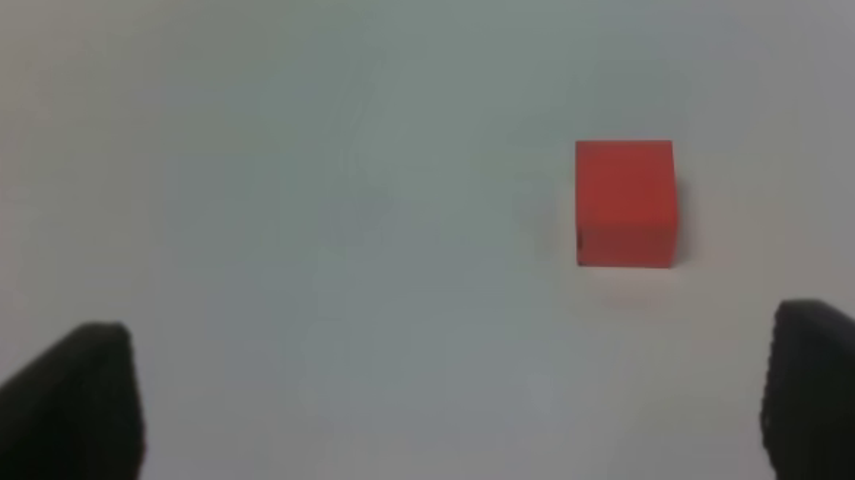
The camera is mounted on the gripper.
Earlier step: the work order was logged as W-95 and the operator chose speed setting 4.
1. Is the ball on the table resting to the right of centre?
It's a block, not a ball.
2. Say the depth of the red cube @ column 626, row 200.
Looks like 353 mm.
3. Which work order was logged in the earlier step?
The work order logged was W-95.
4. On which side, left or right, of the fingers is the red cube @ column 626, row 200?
Right, no doubt.
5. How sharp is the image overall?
Rather soft and slightly blurry.
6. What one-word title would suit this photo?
Solitude
